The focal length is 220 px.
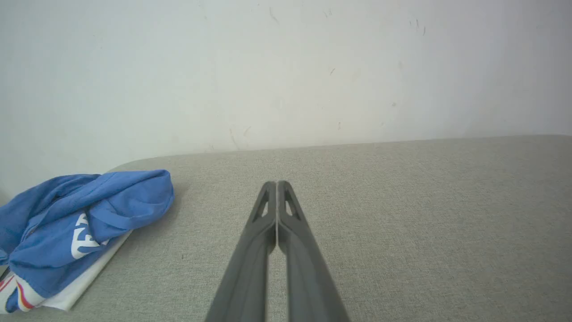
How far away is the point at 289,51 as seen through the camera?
1.460 ft

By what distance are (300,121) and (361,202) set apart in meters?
0.294

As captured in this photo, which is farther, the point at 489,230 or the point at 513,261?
the point at 489,230

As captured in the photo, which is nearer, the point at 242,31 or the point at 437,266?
the point at 437,266

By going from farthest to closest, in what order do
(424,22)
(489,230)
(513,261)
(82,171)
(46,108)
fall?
(82,171)
(46,108)
(424,22)
(489,230)
(513,261)

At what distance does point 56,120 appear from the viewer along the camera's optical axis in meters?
0.510

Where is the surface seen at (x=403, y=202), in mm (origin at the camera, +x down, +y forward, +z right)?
(59, 284, 156)

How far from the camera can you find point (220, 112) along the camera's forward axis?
518 millimetres

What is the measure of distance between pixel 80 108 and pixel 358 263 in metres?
0.654

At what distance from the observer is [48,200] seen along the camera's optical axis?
10.21 inches

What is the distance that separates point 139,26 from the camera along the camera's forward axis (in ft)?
1.343

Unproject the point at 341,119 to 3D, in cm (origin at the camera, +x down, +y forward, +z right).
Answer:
(-9.4, 53.7, 14.1)

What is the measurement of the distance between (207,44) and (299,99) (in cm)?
22.2

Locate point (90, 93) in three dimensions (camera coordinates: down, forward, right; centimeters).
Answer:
(-14.6, 47.8, -43.3)

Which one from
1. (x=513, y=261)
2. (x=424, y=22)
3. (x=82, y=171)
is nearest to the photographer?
(x=513, y=261)

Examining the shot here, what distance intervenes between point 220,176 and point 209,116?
0.699 ft

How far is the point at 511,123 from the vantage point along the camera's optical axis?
0.554 meters

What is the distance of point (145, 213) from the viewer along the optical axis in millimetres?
256

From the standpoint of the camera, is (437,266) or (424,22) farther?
(424,22)

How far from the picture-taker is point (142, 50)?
1.424 feet

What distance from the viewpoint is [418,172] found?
0.343 metres

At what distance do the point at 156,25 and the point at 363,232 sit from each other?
50.3cm

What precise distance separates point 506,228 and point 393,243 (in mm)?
140
